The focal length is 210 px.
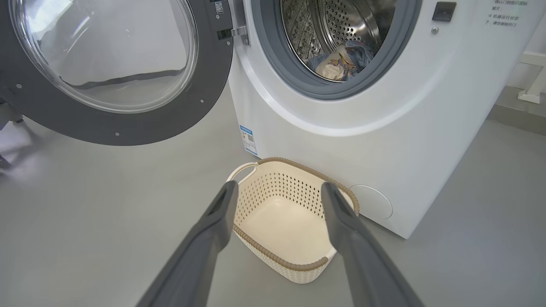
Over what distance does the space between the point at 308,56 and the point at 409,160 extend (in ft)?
1.22

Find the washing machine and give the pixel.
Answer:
[384,127]

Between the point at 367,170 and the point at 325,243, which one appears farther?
the point at 325,243

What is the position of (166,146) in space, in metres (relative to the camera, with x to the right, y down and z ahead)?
(-0.450, -0.026, 0.894)

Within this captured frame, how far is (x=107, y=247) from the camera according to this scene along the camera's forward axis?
539 millimetres

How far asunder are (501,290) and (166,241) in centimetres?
73.5

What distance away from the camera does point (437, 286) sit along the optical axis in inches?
15.57

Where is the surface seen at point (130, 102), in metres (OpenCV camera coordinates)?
(-0.281, -0.099, 0.412)

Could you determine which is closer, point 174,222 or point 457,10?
point 457,10

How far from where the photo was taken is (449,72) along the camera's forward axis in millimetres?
257

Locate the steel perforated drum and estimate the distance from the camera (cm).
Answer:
[353, 25], 58.5 cm

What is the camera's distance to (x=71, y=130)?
1.280 feet

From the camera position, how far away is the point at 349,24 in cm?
58.7

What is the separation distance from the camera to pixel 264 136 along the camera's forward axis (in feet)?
2.07

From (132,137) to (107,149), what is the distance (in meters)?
0.63

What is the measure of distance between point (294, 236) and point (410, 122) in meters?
0.35

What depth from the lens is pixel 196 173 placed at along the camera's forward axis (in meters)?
0.74

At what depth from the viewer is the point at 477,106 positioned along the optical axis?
0.25 m

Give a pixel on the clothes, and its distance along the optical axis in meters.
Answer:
[337, 64], 0.527 meters

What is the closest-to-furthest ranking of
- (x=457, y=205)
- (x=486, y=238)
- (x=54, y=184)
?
(x=486, y=238) < (x=457, y=205) < (x=54, y=184)

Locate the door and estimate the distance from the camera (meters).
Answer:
[204,85], 0.482 meters
